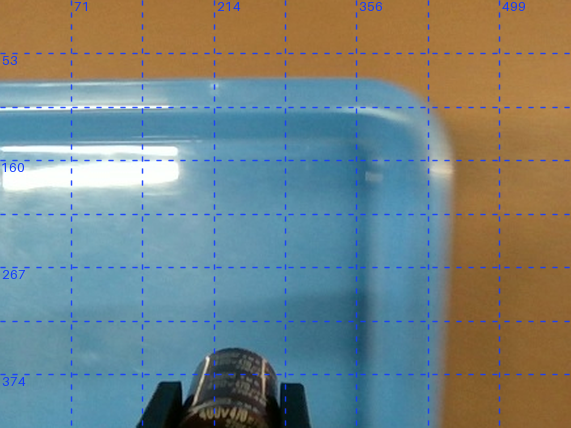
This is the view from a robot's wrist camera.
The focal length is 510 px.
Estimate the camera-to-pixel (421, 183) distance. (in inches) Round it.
9 in.
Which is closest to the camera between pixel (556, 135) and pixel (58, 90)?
Pixel (58, 90).
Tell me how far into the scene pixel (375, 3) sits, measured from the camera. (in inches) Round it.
9 in.
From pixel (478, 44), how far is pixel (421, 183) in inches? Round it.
3 in.
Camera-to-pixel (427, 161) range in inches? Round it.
8 in.
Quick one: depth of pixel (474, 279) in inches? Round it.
10 in.
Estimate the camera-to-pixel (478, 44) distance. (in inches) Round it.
10 in.
